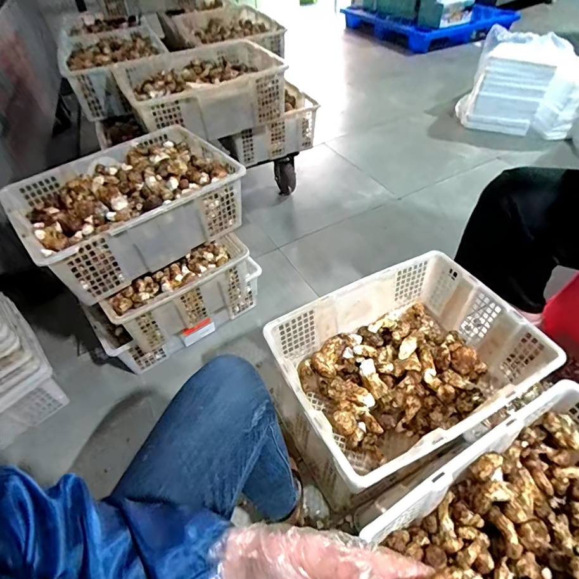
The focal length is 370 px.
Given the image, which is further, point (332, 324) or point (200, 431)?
point (332, 324)

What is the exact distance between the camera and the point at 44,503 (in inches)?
12.29

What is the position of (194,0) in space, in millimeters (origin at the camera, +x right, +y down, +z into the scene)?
(-344, -1041, 1349)

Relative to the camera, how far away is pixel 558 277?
97.0 centimetres

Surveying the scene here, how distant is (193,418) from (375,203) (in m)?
1.130

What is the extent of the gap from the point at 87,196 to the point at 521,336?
38.74 inches

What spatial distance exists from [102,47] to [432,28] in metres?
1.991

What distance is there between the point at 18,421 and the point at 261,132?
105.6 cm

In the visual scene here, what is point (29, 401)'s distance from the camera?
3.048ft

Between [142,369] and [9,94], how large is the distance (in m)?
1.152

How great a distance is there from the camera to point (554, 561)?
52.9cm

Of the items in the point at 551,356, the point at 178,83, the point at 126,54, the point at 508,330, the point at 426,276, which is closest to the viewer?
the point at 551,356

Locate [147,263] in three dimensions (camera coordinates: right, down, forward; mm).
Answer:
(-329, -61, 870)

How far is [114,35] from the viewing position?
3.790ft

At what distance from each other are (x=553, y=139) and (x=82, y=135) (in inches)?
81.36

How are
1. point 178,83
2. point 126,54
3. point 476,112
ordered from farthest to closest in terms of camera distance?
1. point 476,112
2. point 126,54
3. point 178,83

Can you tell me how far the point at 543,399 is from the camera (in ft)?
2.099

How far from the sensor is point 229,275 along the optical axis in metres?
0.916

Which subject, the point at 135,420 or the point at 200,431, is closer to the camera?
the point at 200,431

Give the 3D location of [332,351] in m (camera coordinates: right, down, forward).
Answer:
(0.097, 0.139, 0.834)

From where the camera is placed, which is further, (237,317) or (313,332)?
(237,317)

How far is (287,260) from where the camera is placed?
4.230 ft

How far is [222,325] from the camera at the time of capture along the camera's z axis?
1.158m
